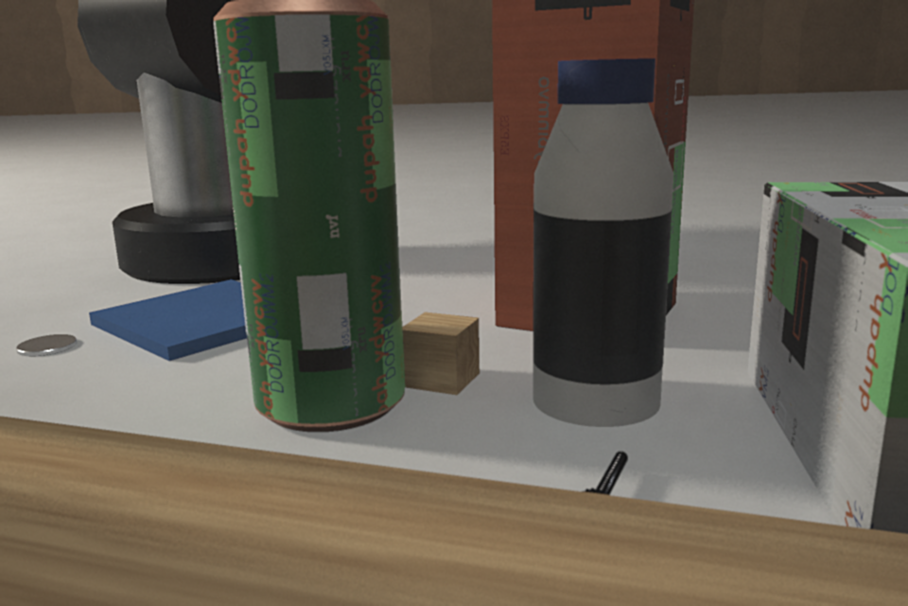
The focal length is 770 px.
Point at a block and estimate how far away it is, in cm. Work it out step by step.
Position in the image: (441, 352)
Edge pixels: (441, 313), (441, 392)
Size in pixels = 392 − 313 = 79 px
True size ≈ 3.1 cm
Depth = focal length × true size ÷ size in pixels = 770 × 3.1 ÷ 79 = 30.2 cm
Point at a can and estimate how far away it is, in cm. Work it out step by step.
Position in the image: (314, 206)
Edge pixels: (235, 218), (396, 211)
Size in pixels = √((396 − 235)² + (218 − 211)²) = 161 px
True size ≈ 5.0 cm
Depth = focal length × true size ÷ size in pixels = 770 × 5.0 ÷ 161 = 23.9 cm
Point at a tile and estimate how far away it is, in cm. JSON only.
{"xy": [179, 320], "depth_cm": 35.6}
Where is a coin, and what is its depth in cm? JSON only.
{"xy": [46, 345], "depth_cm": 34.1}
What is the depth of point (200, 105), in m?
0.438
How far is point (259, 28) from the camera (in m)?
0.217
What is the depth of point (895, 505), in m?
0.173
